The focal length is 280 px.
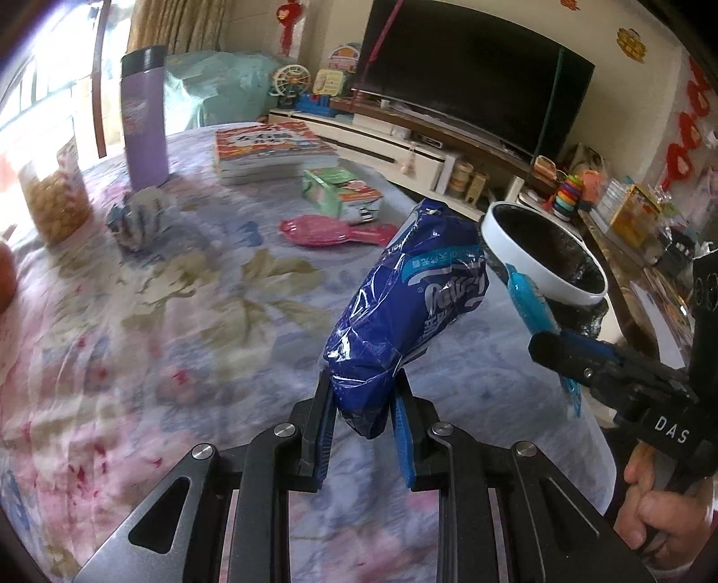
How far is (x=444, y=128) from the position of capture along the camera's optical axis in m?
1.123

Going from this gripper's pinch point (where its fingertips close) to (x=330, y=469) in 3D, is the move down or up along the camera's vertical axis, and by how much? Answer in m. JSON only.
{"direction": "down", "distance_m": 0.047}

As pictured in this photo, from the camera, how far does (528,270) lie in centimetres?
25.6

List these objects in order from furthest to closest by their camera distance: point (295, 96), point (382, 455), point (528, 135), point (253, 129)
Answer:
1. point (295, 96)
2. point (528, 135)
3. point (253, 129)
4. point (382, 455)

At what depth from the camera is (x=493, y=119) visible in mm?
1055

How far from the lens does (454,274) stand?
99 mm

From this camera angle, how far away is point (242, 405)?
138 mm

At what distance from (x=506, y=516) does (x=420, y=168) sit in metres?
1.382

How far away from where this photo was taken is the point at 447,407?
6.29 inches

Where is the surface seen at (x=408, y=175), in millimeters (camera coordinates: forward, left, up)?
(1257, -225, 647)

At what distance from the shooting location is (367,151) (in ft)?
4.168

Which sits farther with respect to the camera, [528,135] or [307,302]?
[528,135]

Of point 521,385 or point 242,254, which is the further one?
point 242,254

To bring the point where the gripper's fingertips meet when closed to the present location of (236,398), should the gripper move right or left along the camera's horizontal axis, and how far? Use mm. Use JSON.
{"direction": "left", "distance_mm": 69}

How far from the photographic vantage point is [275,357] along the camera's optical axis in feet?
0.529

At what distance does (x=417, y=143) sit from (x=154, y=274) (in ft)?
4.438

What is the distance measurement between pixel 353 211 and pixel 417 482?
233 mm

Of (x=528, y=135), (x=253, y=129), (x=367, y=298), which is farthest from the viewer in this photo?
(x=528, y=135)

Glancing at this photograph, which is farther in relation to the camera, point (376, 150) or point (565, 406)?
point (376, 150)

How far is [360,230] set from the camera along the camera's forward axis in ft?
0.812

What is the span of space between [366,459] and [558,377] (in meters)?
0.176

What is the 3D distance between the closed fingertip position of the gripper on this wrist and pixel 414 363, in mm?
58

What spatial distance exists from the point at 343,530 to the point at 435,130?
1391mm

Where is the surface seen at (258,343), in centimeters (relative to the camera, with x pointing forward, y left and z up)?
(16.5, 6.4, -2.2)

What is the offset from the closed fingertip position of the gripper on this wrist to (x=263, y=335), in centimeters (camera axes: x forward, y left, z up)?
(3.9, 6.2, 1.8)

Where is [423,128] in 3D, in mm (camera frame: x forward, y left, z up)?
(1100, -284, 838)

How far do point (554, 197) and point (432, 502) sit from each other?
57.27 inches
